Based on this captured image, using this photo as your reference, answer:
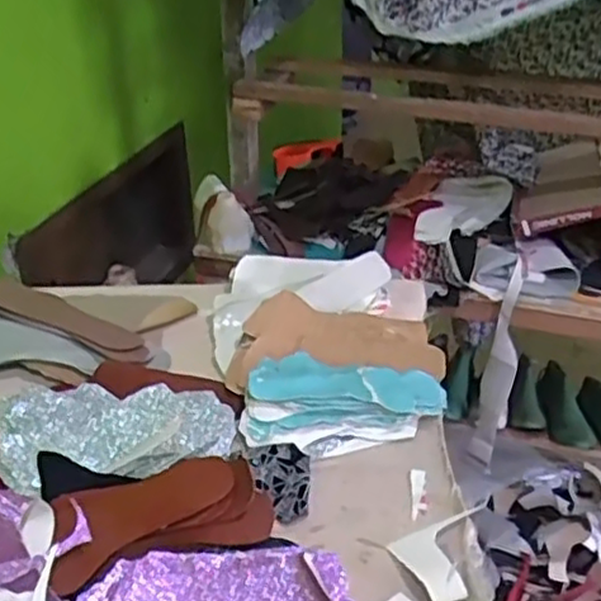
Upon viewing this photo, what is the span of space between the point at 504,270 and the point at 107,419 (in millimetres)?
718

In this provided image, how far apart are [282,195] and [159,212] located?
770 mm

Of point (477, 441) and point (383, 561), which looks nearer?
point (383, 561)

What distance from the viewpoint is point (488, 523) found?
1.608 m

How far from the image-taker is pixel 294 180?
1.437 metres

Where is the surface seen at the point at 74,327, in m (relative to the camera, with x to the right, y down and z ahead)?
(-0.261, 0.032, 0.888)

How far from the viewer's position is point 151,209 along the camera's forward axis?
210.6 centimetres

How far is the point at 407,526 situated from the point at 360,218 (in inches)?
29.65

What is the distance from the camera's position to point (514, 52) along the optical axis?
144.6 centimetres

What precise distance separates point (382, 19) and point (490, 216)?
0.377 meters

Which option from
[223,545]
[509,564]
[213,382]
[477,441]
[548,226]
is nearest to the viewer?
[223,545]

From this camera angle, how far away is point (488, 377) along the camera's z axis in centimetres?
133.4

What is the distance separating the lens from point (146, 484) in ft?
2.173

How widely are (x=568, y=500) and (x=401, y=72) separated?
3.207 ft

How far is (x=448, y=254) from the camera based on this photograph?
125.7 centimetres

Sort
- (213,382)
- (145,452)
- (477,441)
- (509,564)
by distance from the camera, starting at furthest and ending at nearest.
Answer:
(509,564) > (477,441) > (213,382) > (145,452)

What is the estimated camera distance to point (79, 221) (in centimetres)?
204.0

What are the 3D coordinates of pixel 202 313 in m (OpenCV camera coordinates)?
(-0.122, 0.017, 0.956)

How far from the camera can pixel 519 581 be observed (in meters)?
1.501

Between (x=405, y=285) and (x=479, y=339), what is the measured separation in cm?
95.1

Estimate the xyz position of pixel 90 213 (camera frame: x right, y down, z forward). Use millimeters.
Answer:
(-555, -230, 2039)

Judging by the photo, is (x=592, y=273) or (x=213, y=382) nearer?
(x=213, y=382)
